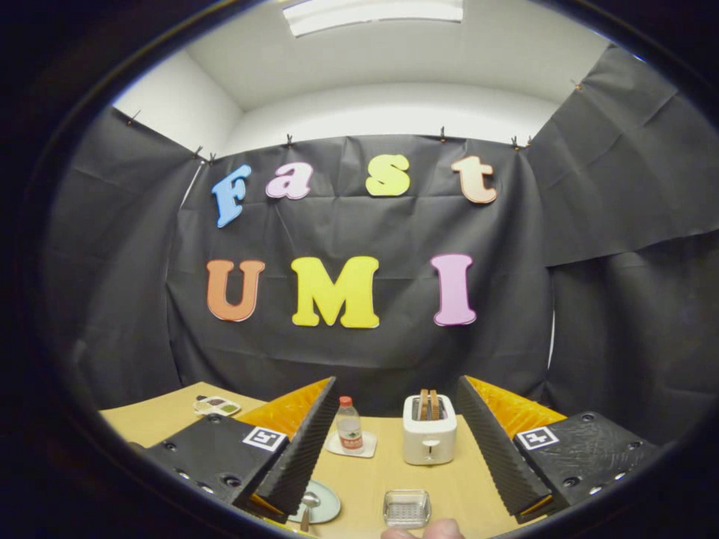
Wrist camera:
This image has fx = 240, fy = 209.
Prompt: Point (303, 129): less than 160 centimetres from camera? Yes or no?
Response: Yes.

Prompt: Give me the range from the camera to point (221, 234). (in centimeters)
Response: 105.0

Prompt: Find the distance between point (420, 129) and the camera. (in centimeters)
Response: 94.9

